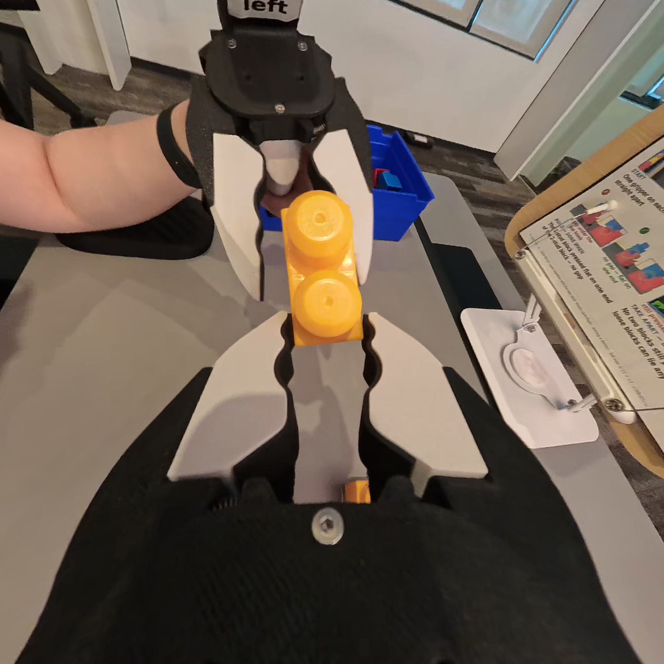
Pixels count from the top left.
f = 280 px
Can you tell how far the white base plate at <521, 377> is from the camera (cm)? 41.9
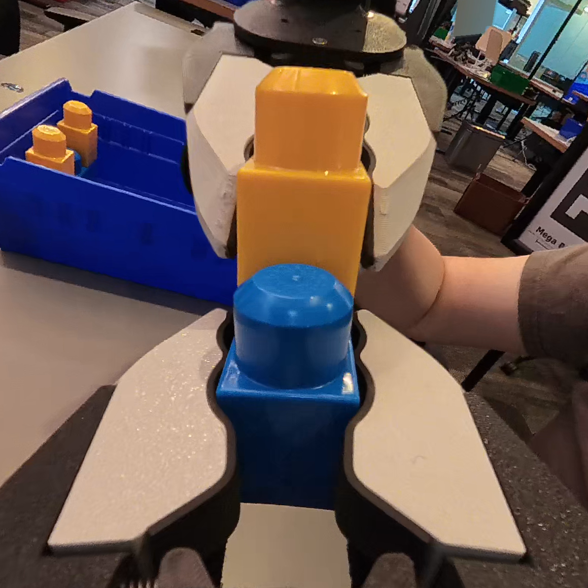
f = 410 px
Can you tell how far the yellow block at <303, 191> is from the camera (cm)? 10.1
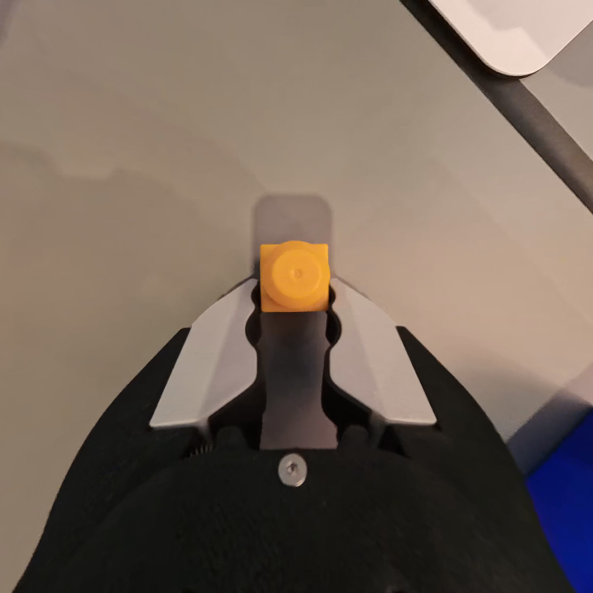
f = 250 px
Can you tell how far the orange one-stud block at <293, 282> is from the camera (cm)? 9.5
